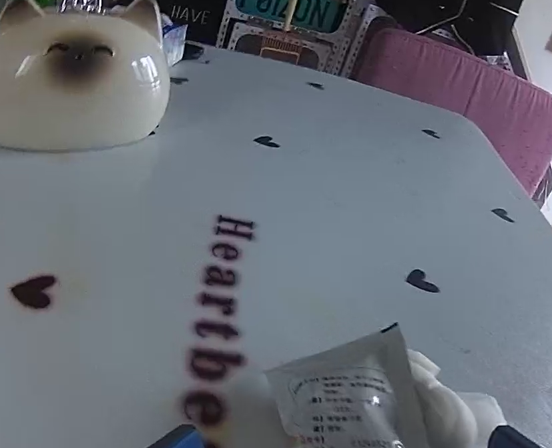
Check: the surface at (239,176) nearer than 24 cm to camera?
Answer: No.
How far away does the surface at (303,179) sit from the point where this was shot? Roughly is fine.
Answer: Looks like 42 cm.
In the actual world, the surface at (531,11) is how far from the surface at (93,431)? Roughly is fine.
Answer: Best guess: 179 cm.
